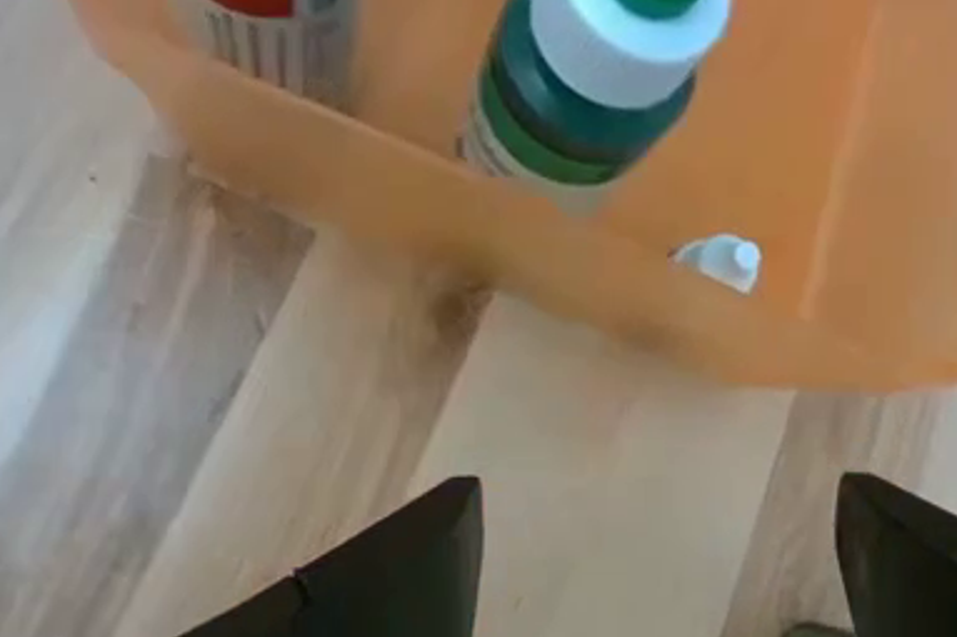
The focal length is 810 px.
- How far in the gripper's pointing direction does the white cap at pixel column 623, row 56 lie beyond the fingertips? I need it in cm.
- 2.7 centimetres
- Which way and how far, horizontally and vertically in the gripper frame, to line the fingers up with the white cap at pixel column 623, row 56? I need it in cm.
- left: 0.6 centimetres; up: 5.9 centimetres
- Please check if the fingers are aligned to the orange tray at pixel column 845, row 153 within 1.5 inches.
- no
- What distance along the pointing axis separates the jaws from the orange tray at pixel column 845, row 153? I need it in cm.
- 15.8 centimetres
